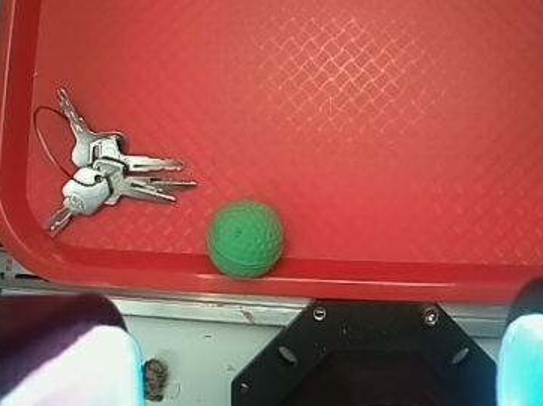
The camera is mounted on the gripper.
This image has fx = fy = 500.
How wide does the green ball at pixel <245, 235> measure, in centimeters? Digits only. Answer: 4.1
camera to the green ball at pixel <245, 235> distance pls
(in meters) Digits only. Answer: 0.260
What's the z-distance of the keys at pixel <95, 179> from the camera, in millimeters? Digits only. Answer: 285
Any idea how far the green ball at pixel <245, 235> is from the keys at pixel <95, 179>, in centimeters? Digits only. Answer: 9.8
